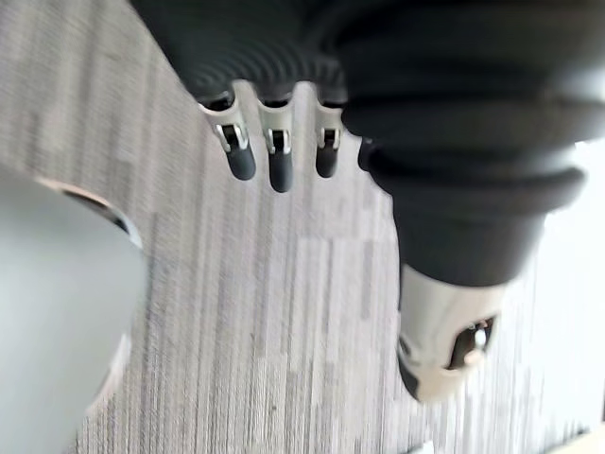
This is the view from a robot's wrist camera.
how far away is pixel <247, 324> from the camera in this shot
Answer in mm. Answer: 633 millimetres.
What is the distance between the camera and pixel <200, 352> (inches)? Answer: 23.1 inches.
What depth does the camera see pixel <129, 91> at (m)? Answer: 0.515 metres.
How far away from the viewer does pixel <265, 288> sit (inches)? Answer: 25.6 inches.
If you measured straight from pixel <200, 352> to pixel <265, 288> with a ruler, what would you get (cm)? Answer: 18.1 centimetres.
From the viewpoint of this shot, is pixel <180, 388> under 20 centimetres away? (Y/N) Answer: N.
